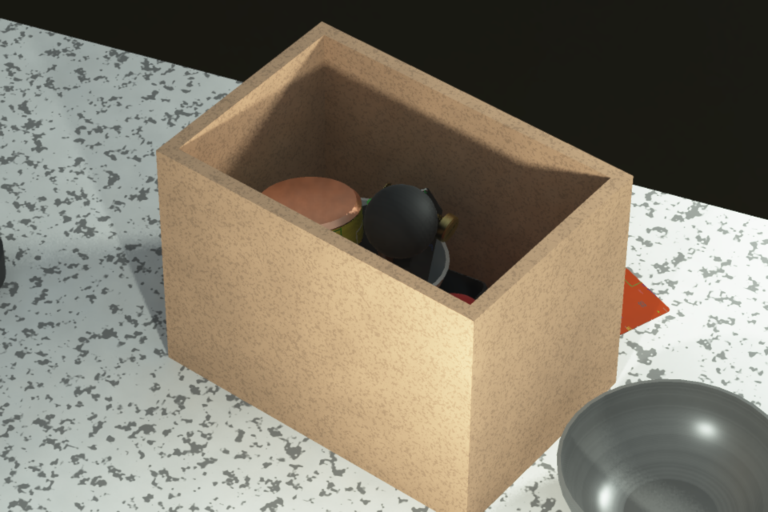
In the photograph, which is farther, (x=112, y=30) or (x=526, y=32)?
(x=112, y=30)

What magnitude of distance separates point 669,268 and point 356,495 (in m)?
0.36

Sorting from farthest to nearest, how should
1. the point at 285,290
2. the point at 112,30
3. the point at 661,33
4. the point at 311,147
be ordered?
the point at 112,30 > the point at 661,33 > the point at 311,147 > the point at 285,290

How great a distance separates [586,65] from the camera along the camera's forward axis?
9.791 ft

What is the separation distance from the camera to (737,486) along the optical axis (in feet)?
7.54

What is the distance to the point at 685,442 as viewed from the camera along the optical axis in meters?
2.32

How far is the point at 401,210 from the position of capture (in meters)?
2.25

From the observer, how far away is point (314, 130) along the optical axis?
7.944 ft

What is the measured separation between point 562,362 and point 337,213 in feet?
0.68

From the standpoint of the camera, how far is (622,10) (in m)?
2.92

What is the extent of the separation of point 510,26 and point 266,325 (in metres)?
0.78

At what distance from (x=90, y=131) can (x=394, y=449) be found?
0.50 m

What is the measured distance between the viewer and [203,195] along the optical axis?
225.7 cm

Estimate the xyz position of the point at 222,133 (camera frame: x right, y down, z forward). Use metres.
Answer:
(-0.125, -0.095, 2.307)

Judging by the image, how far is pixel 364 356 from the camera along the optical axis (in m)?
2.24

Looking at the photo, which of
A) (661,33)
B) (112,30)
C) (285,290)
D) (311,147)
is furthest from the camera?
(112,30)

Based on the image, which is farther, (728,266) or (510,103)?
(510,103)

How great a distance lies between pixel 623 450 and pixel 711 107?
719 mm

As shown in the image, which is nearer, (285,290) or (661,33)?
(285,290)

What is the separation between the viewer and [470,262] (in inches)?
94.83

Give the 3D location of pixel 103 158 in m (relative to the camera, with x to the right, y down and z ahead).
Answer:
(-0.243, -0.084, 2.592)

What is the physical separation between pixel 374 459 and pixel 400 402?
8.1cm

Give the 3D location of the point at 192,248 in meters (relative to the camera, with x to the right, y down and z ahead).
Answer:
(-0.148, -0.006, 2.306)
